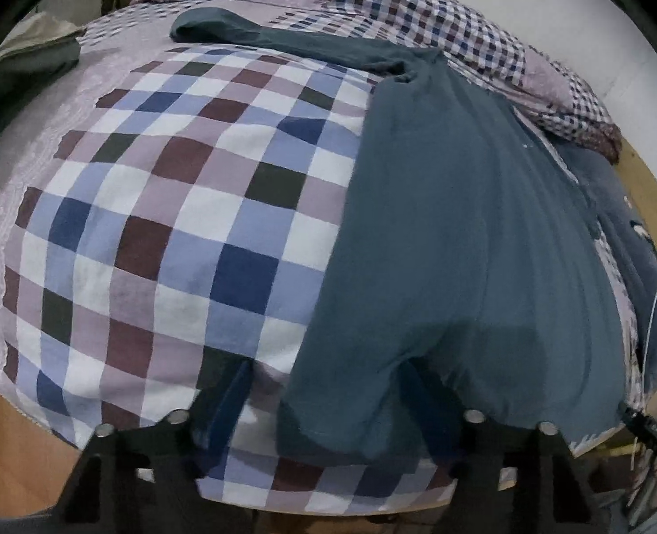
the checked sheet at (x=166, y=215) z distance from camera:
4 inches.
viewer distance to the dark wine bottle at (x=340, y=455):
Not in this picture.
